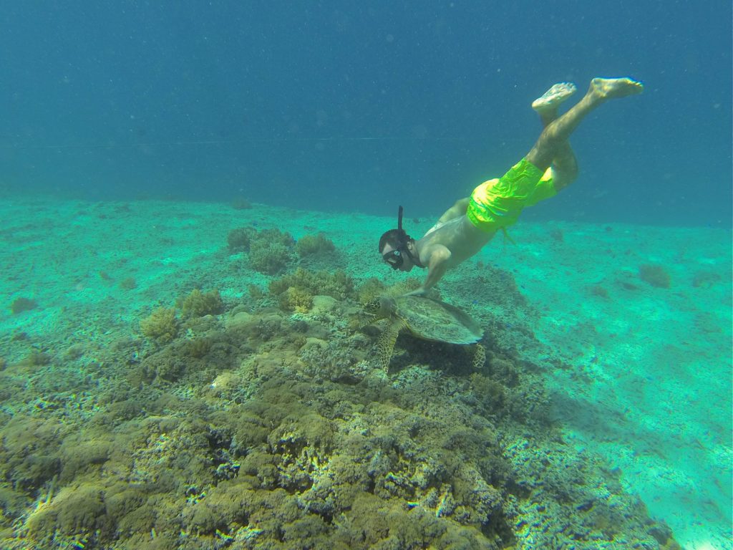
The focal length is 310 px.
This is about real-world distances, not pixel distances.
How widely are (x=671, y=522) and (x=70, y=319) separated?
1132cm

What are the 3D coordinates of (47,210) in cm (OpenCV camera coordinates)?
(-1775, -357, 1736)

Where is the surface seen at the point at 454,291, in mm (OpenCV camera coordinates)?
(2350, 432, 8359)

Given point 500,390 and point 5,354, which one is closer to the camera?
point 500,390

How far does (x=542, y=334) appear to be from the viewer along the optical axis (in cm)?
773

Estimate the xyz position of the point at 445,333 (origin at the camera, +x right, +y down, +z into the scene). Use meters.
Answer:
(1.09, 0.80, 4.30)

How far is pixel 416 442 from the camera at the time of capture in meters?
2.87

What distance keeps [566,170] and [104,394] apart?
287 inches

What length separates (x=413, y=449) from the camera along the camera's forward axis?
109 inches

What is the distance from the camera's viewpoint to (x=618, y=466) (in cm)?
480

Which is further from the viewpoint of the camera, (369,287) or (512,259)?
(512,259)

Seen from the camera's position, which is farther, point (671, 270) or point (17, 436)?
point (671, 270)

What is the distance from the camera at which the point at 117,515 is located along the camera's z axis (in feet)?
6.70

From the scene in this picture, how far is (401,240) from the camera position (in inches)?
221

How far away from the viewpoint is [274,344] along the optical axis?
169 inches

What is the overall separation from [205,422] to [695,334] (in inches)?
469

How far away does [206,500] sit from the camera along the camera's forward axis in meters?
2.11

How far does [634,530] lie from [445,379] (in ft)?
7.69

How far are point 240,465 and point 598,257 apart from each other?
15.9 m

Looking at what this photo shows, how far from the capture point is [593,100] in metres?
4.39

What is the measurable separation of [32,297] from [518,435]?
40.0ft

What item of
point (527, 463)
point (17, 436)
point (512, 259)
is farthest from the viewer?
point (512, 259)

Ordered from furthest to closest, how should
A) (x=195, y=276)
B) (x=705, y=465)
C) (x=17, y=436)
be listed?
1. (x=195, y=276)
2. (x=705, y=465)
3. (x=17, y=436)
